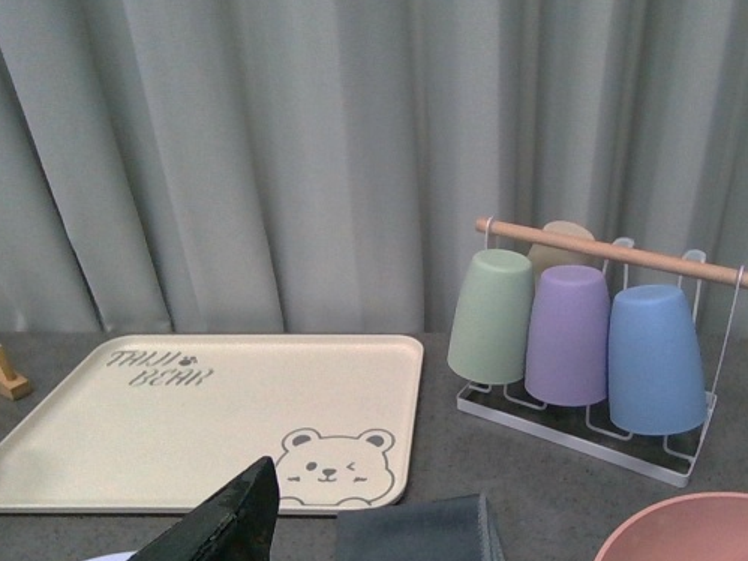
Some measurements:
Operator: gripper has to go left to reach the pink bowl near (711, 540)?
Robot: no
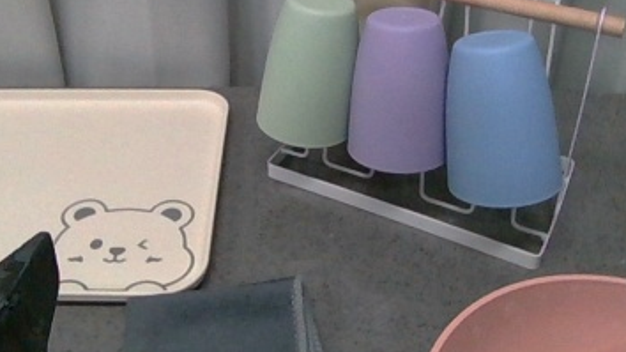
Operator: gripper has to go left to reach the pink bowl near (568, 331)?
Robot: no
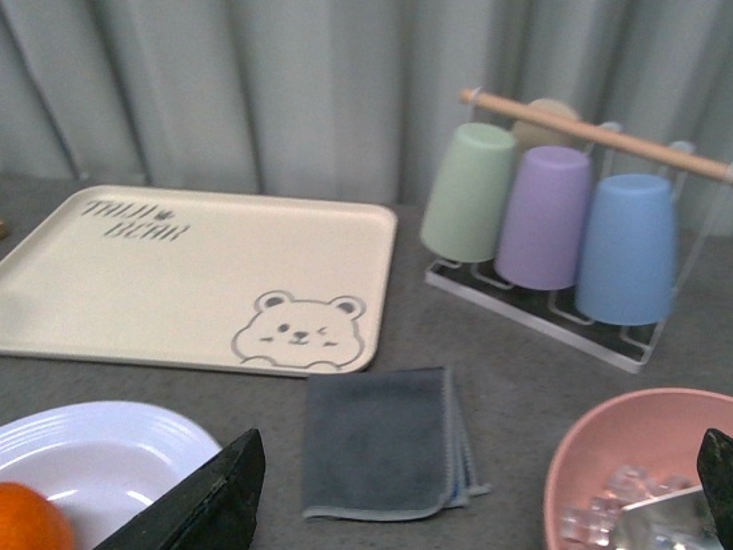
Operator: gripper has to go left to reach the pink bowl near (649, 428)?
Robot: no
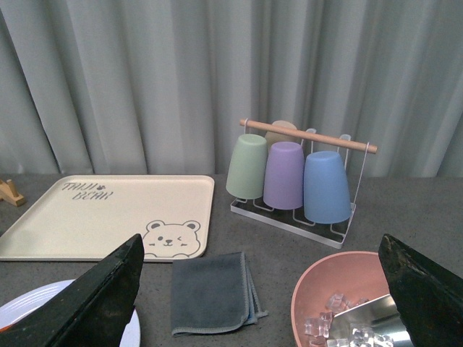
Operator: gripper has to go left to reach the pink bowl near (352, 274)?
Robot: no
